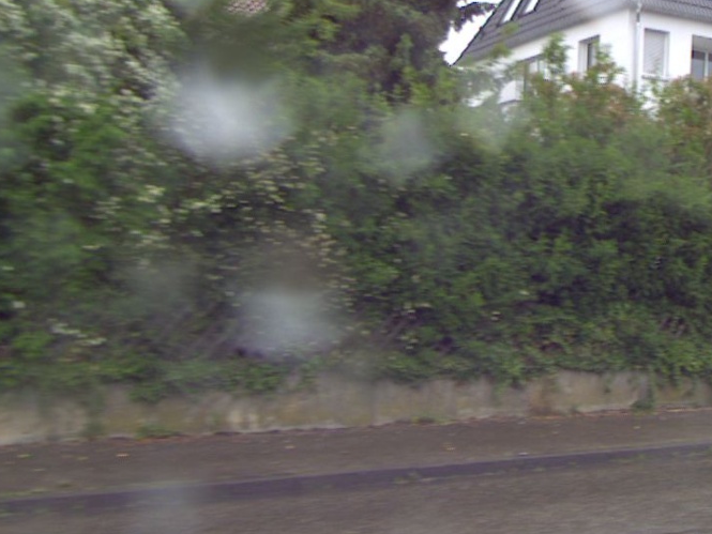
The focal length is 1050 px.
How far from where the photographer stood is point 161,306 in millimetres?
9649

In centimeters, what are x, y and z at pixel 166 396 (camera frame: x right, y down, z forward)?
(-167, 112, 967)

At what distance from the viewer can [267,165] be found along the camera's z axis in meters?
9.94

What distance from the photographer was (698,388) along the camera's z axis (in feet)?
40.7

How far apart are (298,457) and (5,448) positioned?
2.36 m

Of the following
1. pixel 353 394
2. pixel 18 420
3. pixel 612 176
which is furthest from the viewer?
pixel 612 176

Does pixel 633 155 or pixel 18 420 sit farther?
pixel 633 155

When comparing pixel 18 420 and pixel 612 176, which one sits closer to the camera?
pixel 18 420

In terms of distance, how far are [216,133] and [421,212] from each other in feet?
7.28

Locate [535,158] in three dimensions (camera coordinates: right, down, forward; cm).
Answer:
(196, -112, 1127)

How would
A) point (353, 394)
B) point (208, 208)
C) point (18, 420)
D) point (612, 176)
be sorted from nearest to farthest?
1. point (18, 420)
2. point (208, 208)
3. point (353, 394)
4. point (612, 176)

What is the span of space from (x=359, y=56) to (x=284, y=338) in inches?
317

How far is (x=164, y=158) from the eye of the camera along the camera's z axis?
9501 millimetres

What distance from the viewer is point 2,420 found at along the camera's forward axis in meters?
9.09

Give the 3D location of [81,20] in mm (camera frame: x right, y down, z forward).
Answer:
(-2509, -2191, 10151)

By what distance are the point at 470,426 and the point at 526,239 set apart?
2014mm

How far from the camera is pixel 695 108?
1391 centimetres

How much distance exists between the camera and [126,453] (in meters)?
9.34

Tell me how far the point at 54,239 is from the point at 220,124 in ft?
6.24

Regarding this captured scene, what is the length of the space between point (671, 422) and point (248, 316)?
432 centimetres

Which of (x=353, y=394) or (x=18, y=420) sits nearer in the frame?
(x=18, y=420)

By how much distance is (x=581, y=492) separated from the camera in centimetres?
1155

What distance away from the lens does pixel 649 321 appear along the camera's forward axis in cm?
1206
